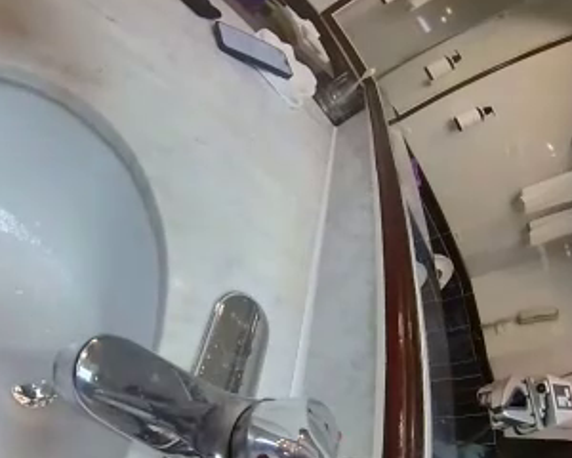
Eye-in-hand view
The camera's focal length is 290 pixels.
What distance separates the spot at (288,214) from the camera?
Estimated at 0.40 meters.

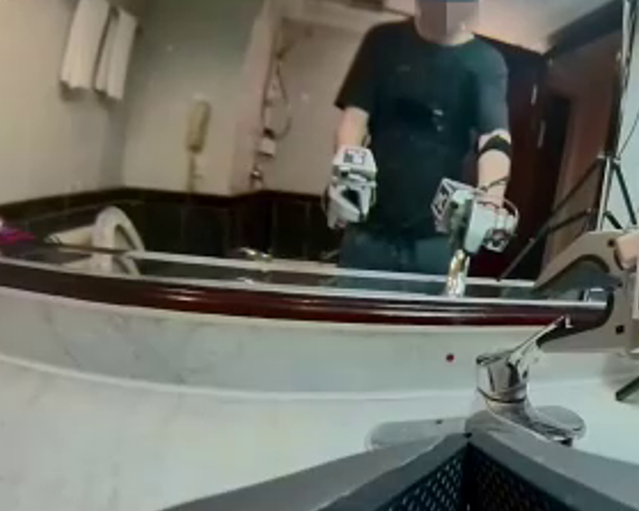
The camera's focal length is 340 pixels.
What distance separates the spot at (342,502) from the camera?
Estimated at 0.07 meters.

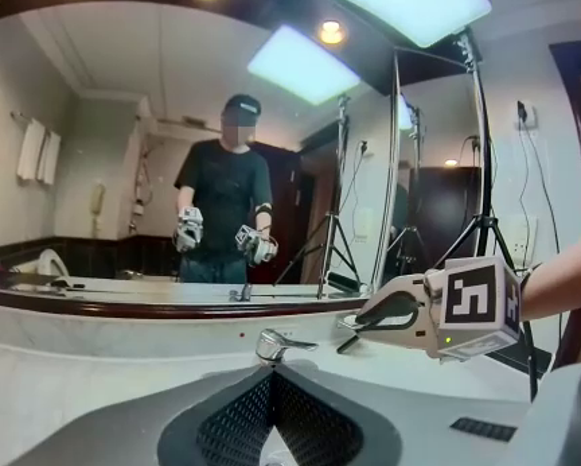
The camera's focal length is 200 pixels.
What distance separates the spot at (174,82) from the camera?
Estimated at 1.36 meters.

